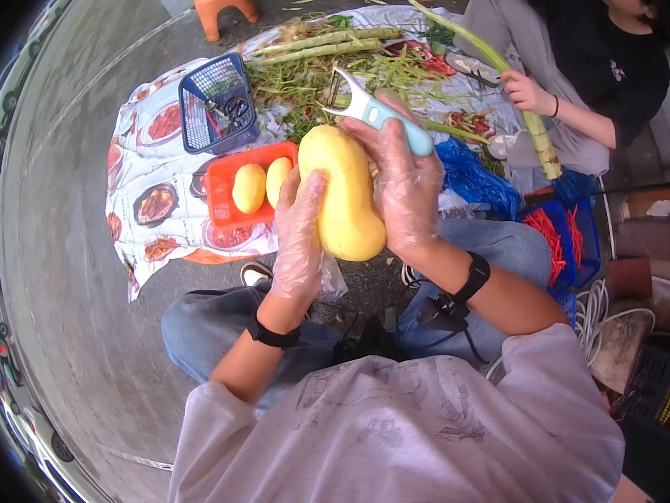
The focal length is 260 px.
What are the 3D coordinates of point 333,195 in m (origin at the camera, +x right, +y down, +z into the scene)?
(-0.002, -0.054, 0.247)

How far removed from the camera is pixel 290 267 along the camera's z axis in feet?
0.898

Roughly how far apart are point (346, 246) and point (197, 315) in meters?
0.248

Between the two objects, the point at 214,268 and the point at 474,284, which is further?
the point at 214,268

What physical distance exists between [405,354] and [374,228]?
308mm

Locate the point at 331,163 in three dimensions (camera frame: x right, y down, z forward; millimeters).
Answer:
(-4, -86, 241)

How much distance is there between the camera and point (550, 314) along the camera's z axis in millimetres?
239

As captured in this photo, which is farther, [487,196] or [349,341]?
[487,196]

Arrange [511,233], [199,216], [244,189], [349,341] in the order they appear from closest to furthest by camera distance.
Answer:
[511,233] → [349,341] → [244,189] → [199,216]

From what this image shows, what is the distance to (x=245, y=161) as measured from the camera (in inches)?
29.98

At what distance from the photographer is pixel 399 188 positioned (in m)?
0.227

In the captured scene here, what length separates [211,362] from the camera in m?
0.337

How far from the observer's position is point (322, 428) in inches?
9.56

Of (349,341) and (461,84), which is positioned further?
(461,84)

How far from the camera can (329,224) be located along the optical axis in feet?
0.854

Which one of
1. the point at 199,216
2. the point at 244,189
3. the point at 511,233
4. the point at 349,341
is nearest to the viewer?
the point at 511,233

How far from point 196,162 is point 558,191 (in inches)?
55.53

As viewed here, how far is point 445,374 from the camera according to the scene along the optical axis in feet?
0.954

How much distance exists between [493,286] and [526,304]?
0.179ft

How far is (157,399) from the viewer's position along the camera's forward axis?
81.9 cm

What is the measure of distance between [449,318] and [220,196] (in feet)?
2.426

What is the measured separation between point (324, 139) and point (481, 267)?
21.5 cm

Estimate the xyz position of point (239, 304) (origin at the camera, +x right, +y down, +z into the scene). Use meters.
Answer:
(-0.156, 0.085, 0.394)
